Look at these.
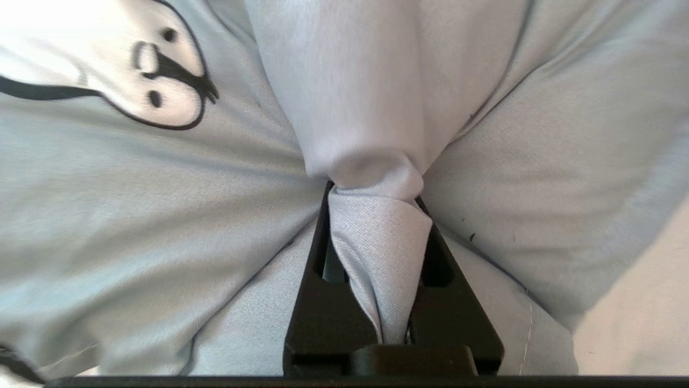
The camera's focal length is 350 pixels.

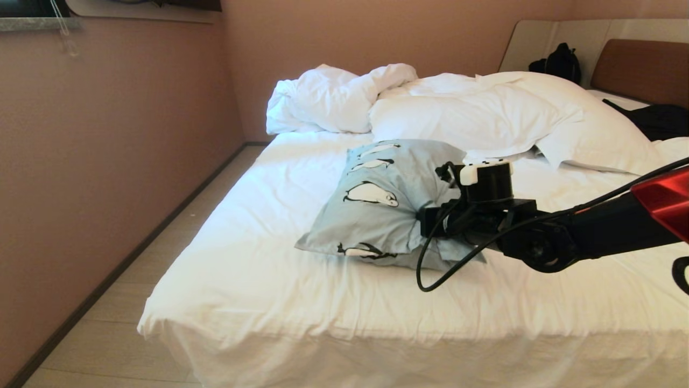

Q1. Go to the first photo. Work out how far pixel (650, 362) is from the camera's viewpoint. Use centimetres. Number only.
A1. 15.9

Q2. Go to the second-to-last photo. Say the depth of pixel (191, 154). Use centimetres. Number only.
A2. 13.8

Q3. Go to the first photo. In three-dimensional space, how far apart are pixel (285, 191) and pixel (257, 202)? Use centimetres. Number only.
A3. 1.1

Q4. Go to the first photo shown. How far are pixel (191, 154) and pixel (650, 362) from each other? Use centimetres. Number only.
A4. 22.5

